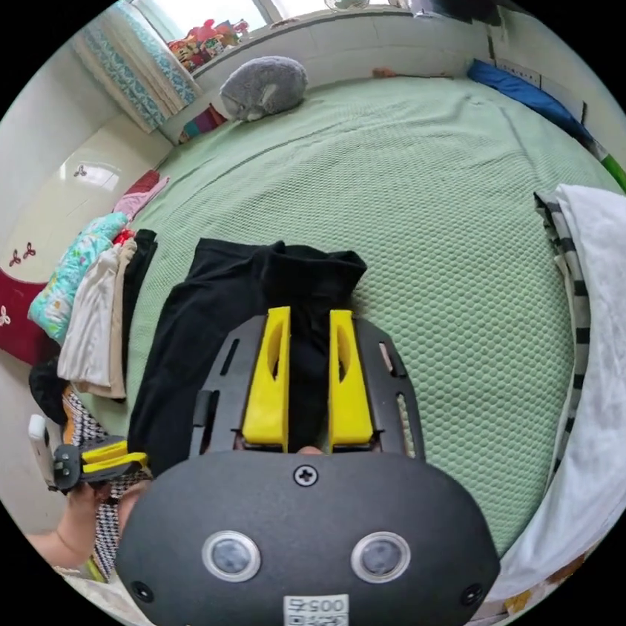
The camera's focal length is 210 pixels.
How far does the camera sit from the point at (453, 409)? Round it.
13 cm from the camera.

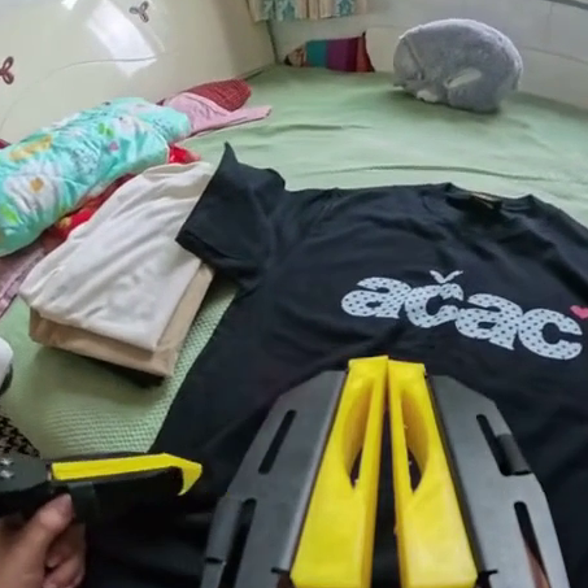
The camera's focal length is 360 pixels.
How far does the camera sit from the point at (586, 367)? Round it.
31 cm from the camera.

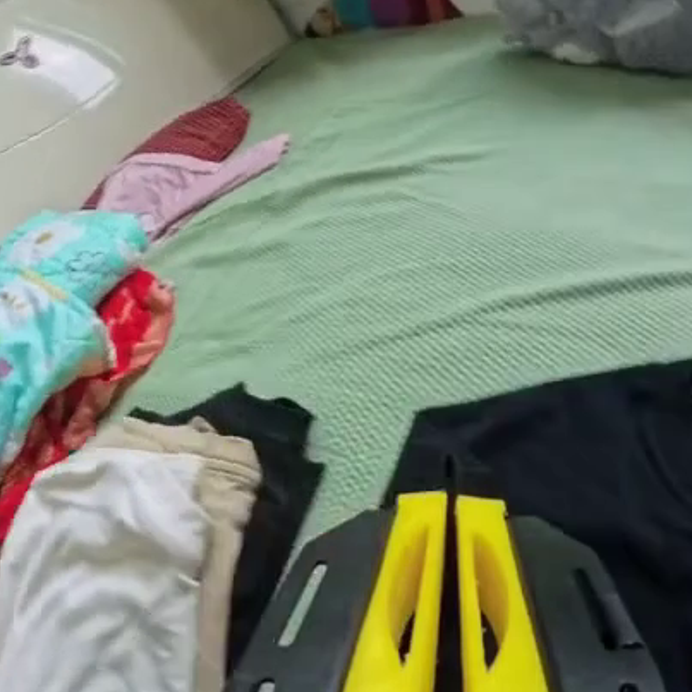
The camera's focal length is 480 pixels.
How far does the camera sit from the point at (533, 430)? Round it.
32 cm from the camera.

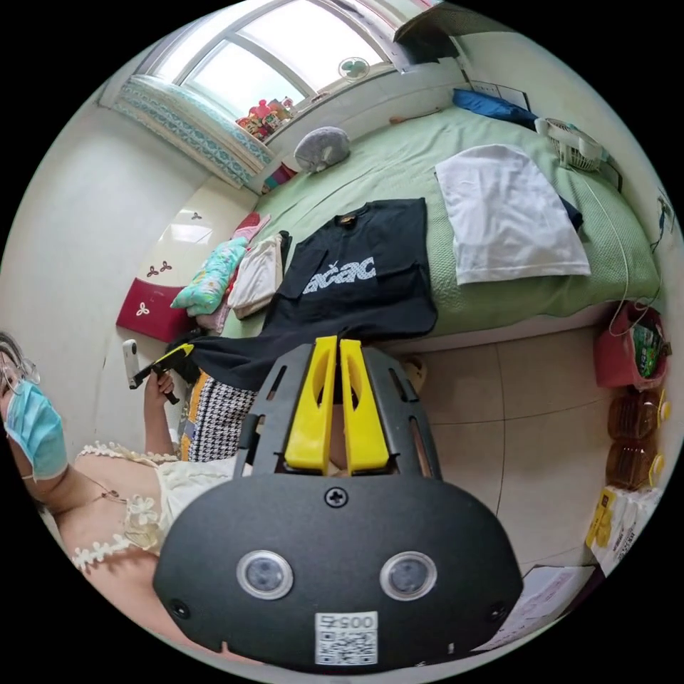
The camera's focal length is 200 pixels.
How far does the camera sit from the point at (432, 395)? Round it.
80 cm from the camera.

